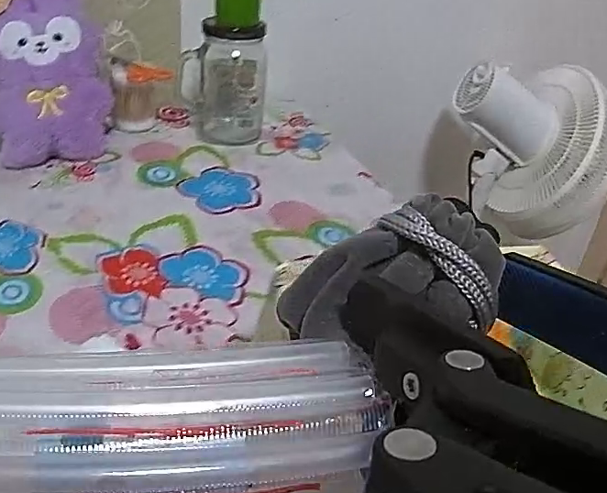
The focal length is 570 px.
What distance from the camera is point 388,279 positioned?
13.6cm

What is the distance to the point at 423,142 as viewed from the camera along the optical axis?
37.84 inches

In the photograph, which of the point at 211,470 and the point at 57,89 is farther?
the point at 57,89

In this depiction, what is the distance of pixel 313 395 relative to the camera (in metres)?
0.109

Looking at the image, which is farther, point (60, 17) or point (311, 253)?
point (60, 17)

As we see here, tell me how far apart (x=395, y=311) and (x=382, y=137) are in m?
0.828

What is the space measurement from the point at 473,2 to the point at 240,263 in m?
0.662

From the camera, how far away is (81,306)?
1.286 ft

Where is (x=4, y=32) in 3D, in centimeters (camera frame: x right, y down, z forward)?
(-31.5, -24.0, 52.2)

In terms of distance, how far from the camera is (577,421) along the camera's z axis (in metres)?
0.074

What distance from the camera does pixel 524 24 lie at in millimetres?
914

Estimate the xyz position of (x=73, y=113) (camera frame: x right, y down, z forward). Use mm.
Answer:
(-237, -143, 548)

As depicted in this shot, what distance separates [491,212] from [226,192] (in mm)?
504

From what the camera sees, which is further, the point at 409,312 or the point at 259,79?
the point at 259,79

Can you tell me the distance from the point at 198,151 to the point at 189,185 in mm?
82

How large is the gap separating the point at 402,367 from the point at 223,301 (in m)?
0.330

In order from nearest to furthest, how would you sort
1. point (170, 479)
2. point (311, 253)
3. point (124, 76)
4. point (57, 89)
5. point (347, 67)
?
point (170, 479) → point (311, 253) → point (57, 89) → point (124, 76) → point (347, 67)

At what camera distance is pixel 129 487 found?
0.090m

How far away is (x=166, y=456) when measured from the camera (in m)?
0.095

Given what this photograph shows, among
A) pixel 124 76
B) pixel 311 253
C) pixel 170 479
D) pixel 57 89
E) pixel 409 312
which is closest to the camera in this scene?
pixel 170 479

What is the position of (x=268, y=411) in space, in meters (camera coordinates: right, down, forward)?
(-0.006, 0.032, 0.105)

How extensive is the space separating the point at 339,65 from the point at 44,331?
1.984 ft

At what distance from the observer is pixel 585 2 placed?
37.26 inches
